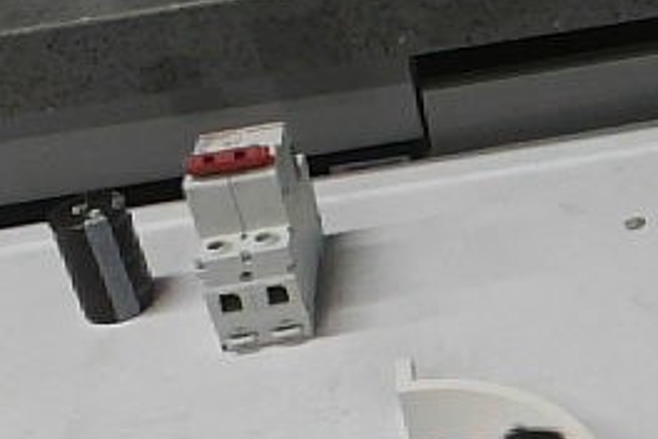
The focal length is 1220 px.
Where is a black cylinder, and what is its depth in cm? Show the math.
Location: (103, 260)
Opposite edges: (81, 196), (126, 317)
Apparent span = sqrt((126 - 81)**2 + (317 - 196)**2) = 129 px
Physical span ~ 5.2 cm
Distance from the camera = focal length * physical span / apparent span = 1220 * 5.2 / 129 = 49.2 cm
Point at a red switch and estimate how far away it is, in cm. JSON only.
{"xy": [233, 160], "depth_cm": 45.0}
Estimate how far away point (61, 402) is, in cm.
45.3
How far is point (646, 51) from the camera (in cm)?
57.2
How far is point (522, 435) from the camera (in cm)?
11.5
